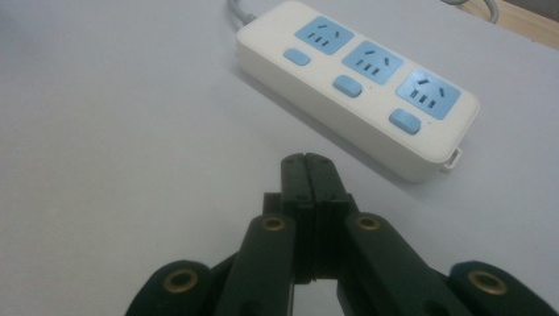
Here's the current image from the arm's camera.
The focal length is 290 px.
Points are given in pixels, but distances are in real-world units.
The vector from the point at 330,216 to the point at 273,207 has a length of 1.7 cm.
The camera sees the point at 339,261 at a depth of 8.0 cm.
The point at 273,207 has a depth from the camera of 8.7 cm.
